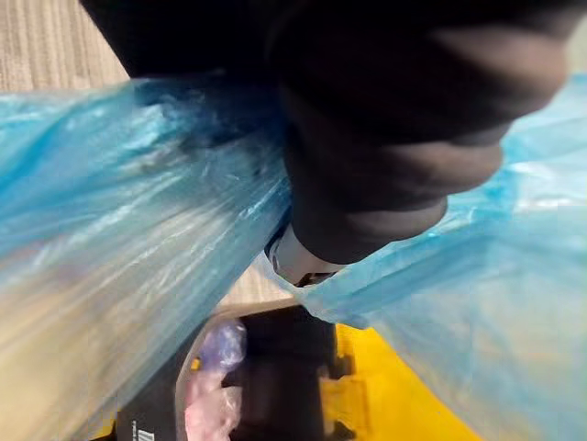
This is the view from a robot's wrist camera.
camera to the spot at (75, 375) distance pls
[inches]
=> 4.8 inches
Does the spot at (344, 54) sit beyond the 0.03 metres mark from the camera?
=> yep
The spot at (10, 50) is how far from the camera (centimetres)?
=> 45.9 centimetres
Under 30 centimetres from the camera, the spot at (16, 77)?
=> nope
